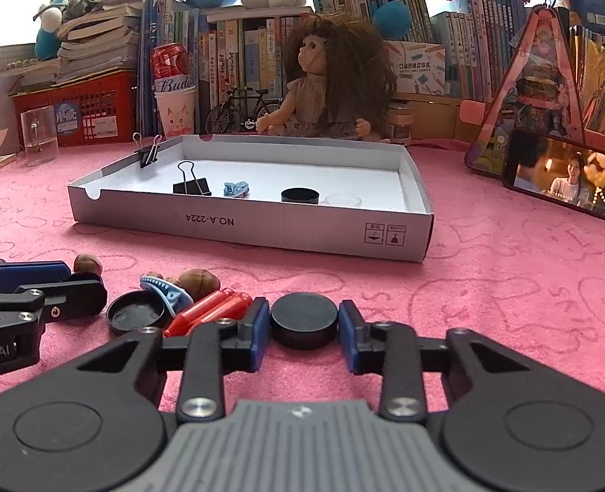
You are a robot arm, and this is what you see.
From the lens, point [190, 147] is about 45.6 cm away.
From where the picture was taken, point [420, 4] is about 53.5 cm away.
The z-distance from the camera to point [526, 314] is 17.5 cm.
